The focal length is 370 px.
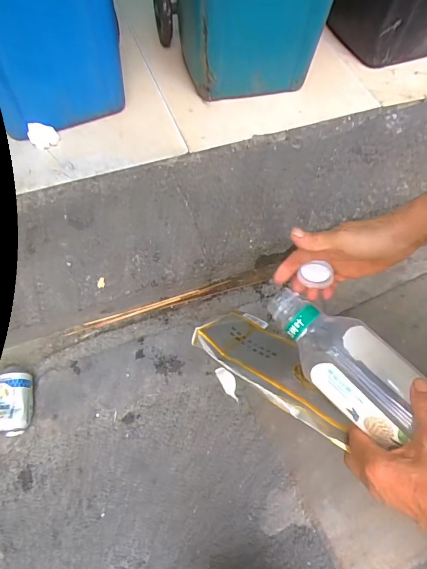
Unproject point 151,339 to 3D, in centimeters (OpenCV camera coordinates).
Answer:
(-14.3, 12.7, 86.2)

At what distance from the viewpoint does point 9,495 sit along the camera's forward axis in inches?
27.84

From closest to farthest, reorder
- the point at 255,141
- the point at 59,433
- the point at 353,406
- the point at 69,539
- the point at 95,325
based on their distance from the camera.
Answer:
1. the point at 353,406
2. the point at 69,539
3. the point at 59,433
4. the point at 95,325
5. the point at 255,141

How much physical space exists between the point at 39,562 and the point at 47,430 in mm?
220

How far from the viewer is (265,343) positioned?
0.52 meters

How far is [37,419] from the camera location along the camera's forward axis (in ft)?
2.56

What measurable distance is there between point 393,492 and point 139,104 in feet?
3.73

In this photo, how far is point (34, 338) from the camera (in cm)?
88.7

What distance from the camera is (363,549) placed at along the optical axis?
655 mm

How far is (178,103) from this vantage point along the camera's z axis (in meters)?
1.13

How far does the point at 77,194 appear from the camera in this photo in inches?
37.71

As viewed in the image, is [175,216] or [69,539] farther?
[175,216]

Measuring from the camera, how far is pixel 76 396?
79.9cm

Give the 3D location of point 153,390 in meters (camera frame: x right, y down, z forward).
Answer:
(-0.129, 0.227, 0.804)

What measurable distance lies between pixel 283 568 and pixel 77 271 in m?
0.72

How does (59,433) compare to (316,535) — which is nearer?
(316,535)

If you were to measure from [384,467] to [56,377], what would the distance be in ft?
2.30

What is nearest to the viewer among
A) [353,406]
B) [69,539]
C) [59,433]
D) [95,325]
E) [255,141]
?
[353,406]

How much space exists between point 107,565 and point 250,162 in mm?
939

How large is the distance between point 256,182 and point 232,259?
0.730ft

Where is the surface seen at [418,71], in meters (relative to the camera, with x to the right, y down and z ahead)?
(0.682, -0.708, 1.247)

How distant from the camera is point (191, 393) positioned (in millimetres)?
800

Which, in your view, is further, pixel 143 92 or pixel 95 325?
pixel 143 92
